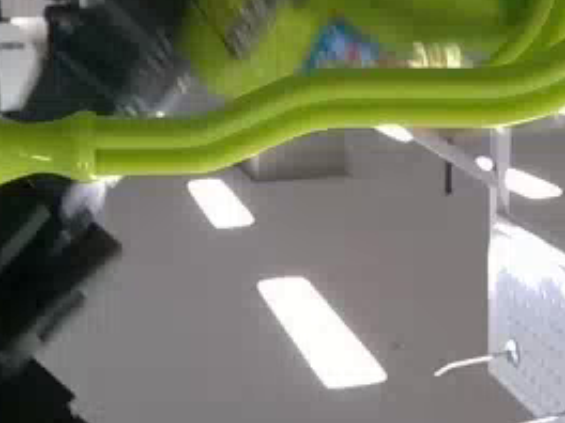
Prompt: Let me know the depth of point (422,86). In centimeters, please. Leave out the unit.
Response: 13.6

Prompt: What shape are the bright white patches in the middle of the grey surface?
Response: Elongated, slanted rectangles

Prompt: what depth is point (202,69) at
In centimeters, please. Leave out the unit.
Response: 19.4

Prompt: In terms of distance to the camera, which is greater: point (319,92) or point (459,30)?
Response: point (459,30)

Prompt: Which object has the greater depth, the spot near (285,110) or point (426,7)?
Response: point (426,7)

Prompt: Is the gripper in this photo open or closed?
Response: It's not possible to tell, because the gripper's jaws can't be clearly made out in the photo.

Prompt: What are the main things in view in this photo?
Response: Green tube-like bar, grey surface, bright white patches, white perforated panel with a metal hook, blurry black objects

